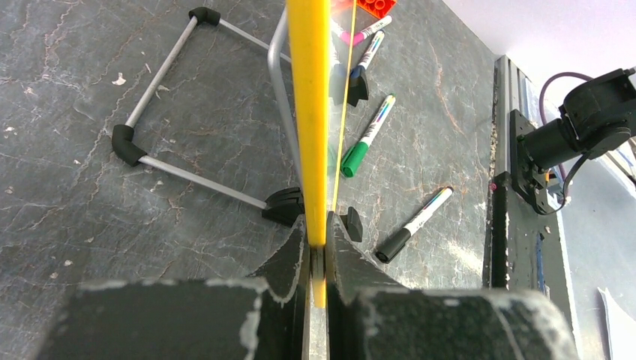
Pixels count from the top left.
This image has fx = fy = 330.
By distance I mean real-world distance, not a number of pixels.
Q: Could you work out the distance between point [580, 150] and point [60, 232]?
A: Going straight from point [580, 150] to point [60, 232] covers 0.564m.
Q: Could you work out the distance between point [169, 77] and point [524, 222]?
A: Going straight from point [169, 77] to point [524, 222] covers 0.438m.
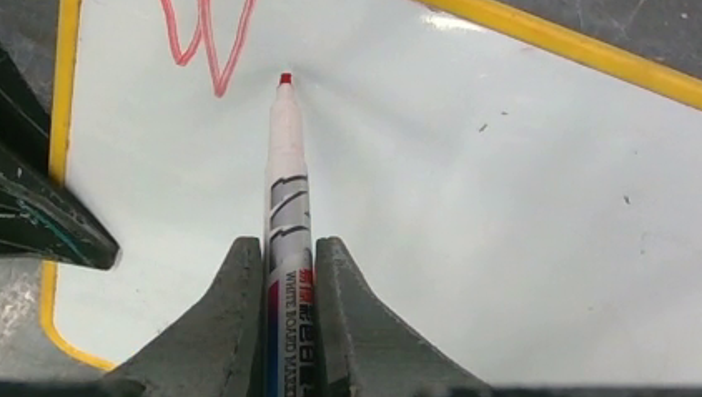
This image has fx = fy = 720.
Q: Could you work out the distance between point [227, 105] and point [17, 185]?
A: Going straight from point [227, 105] to point [17, 185] covers 0.072m.
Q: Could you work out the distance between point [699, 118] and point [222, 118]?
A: Going straight from point [699, 118] to point [222, 118] covers 0.128m.
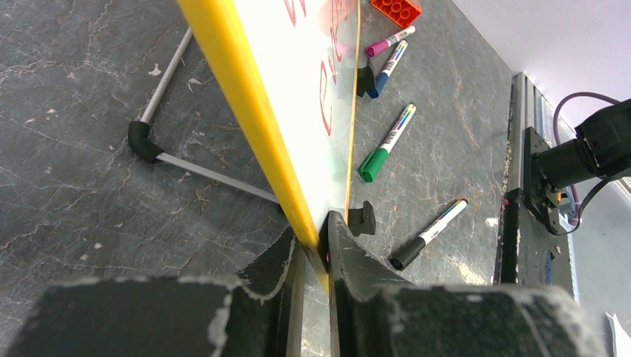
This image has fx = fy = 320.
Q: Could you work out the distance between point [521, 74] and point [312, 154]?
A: Going straight from point [521, 74] to point [312, 154] covers 0.765m.
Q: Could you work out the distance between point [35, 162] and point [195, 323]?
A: Going straight from point [35, 162] to point [195, 323] covers 0.181m.
